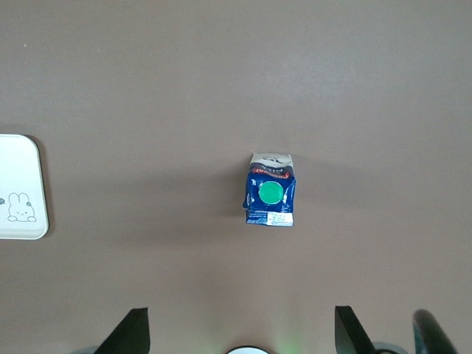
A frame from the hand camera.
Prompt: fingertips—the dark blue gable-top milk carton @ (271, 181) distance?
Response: 297mm

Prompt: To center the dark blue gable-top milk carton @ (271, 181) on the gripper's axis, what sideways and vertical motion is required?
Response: 26mm right, then 48mm up

